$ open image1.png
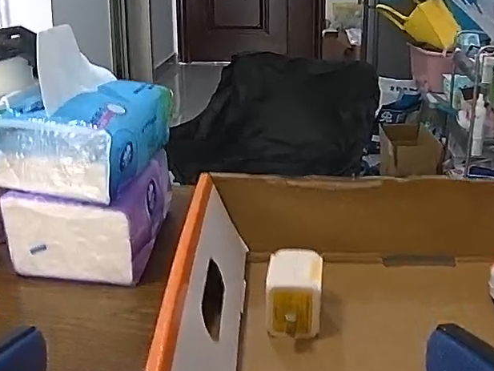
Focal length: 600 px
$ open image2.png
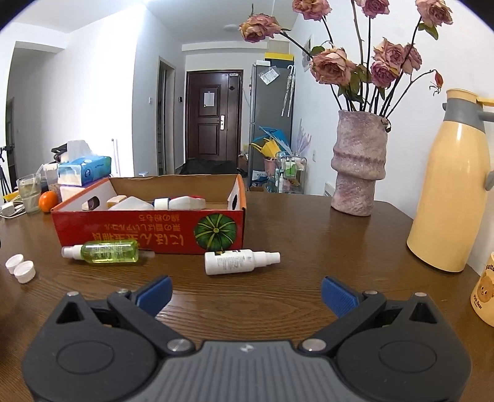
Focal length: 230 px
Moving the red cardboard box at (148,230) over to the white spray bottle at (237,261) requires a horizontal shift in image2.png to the right.
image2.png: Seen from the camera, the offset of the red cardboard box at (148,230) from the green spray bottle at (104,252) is 59 millimetres to the right, 30 millimetres up and 30 millimetres forward.
